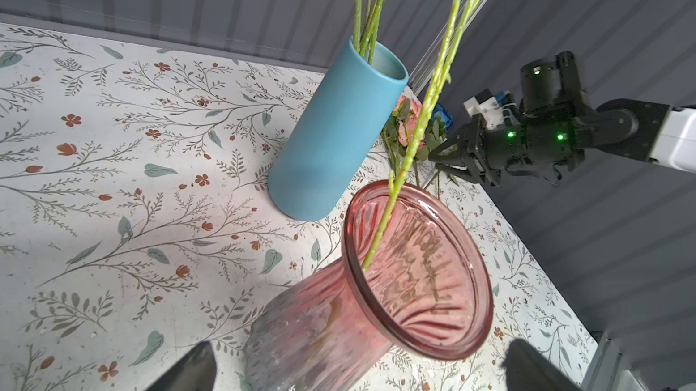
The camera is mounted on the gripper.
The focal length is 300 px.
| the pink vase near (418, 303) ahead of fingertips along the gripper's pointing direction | 8.1 centimetres |
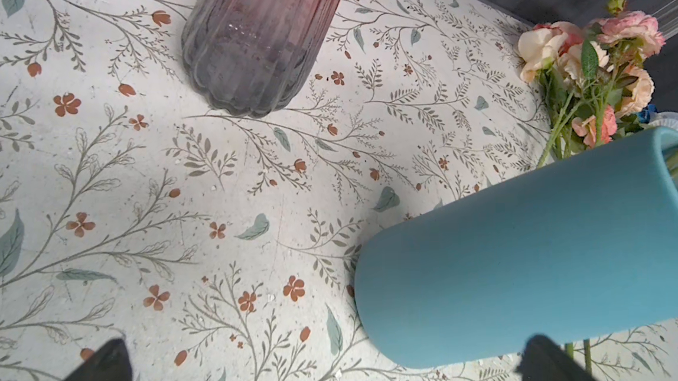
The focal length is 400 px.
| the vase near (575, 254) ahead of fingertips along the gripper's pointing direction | 7.1 centimetres |
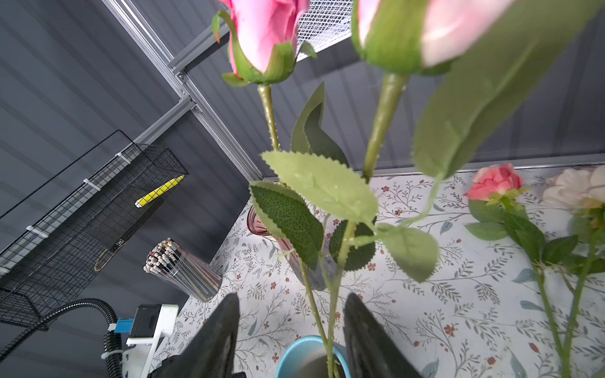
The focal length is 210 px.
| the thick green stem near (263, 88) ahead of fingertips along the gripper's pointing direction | 7.6 centimetres |
